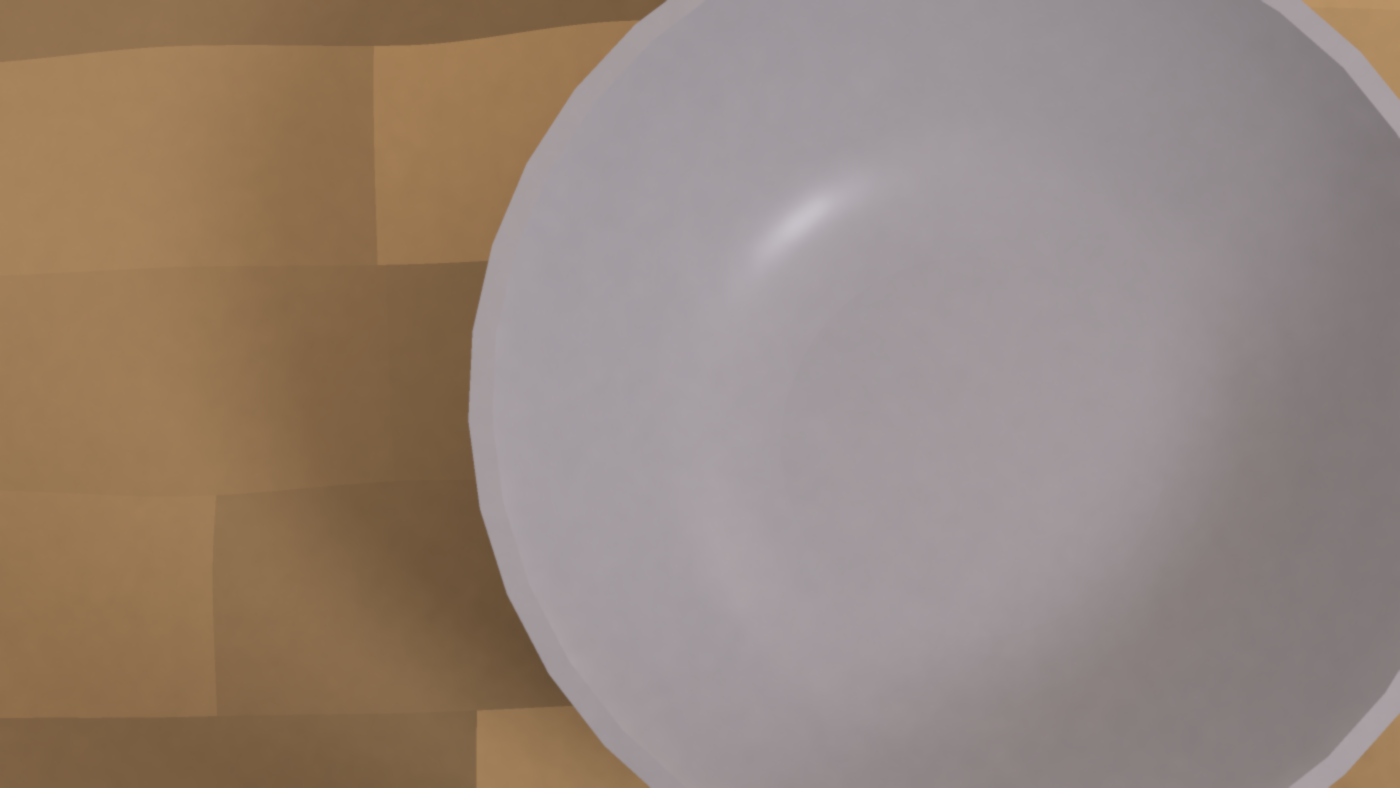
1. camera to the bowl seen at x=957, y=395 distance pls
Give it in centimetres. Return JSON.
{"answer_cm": 78.7}
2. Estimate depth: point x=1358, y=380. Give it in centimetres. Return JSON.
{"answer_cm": 77.3}
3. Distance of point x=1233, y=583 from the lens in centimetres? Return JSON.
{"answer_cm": 77.9}
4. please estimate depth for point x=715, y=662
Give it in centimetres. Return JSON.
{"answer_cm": 77.2}
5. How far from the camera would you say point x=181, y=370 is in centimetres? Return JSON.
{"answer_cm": 79.2}
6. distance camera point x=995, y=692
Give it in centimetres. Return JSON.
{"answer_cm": 77.9}
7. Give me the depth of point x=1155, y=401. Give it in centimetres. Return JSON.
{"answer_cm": 78.6}
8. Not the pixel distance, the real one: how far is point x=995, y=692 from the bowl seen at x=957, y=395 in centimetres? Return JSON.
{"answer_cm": 4.0}
